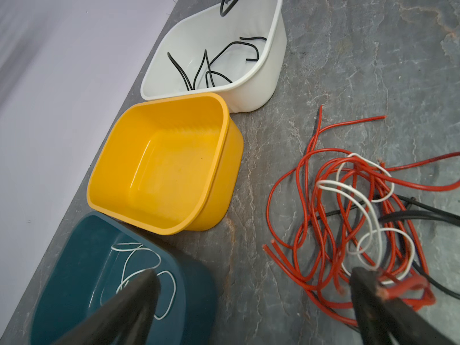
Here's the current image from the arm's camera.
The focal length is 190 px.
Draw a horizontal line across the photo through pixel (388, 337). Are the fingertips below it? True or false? False.
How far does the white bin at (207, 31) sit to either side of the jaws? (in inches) Lining my fingers up with the white bin at (207, 31) takes a sideways move of 2.9 inches to the left.
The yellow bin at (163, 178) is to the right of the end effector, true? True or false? False
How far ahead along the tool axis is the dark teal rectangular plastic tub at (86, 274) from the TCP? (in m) The forward distance from the fingertips along the approach axis to the dark teal rectangular plastic tub at (86, 274) is 0.137 meters.
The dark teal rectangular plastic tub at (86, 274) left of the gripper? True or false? True
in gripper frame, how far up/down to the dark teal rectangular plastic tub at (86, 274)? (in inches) The up/down move of the end effector in its own frame that lines it up with the dark teal rectangular plastic tub at (86, 274) is 6.9 inches down.
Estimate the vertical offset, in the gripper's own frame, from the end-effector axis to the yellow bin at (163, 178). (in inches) The up/down move of the end effector in its own frame that lines it up with the yellow bin at (163, 178) is 2.7 inches down.
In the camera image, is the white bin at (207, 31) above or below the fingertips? The white bin at (207, 31) appears above the fingertips in the camera image.
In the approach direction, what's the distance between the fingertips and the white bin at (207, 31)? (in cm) Only counting the approach direction, the white bin at (207, 31) is forward of the fingertip plane by 36.0 centimeters.
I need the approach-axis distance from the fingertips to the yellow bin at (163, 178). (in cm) The axial distance from the jaws to the yellow bin at (163, 178) is 22.2 centimeters.
